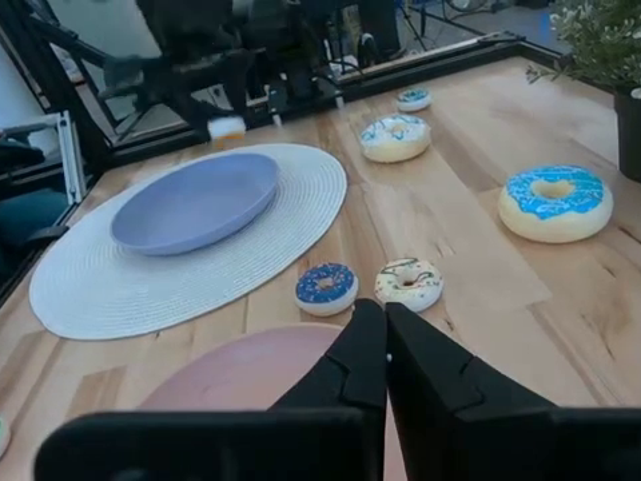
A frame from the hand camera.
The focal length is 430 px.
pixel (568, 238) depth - 309 millimeters
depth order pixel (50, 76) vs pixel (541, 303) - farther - Pixel (50, 76)
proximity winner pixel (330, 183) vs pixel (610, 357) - Pixel (610, 357)
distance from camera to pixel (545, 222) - 310 millimeters
